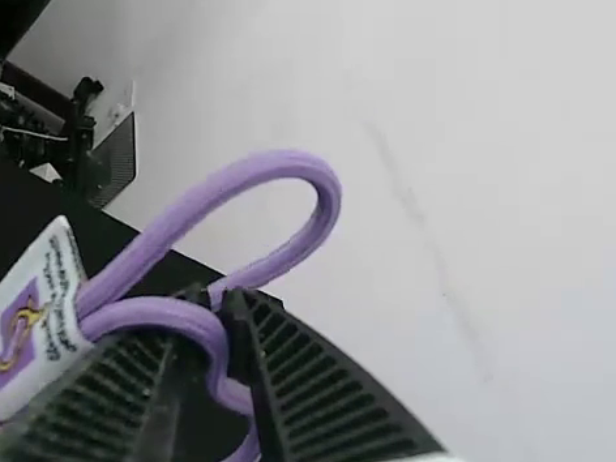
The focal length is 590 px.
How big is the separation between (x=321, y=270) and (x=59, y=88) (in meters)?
1.407

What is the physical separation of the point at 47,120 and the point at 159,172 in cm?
72.7

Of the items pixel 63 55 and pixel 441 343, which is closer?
pixel 441 343

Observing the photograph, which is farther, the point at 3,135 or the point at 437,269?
the point at 3,135

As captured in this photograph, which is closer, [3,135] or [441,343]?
[441,343]

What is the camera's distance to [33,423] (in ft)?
0.286

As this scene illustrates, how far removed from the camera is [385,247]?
29.29 inches

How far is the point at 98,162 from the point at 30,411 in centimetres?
156.0

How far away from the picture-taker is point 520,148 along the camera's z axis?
2.208 ft

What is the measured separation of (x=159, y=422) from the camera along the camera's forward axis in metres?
0.100

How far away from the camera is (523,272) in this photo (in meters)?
0.609

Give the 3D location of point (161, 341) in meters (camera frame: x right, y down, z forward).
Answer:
(-0.029, 0.022, 0.116)

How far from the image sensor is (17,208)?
0.538 metres

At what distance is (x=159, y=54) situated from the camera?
5.266 ft

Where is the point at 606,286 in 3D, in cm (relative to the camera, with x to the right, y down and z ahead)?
(26.3, 4.8, 55.1)

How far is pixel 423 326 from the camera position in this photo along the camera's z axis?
0.660 metres

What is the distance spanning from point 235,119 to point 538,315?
73.5 centimetres
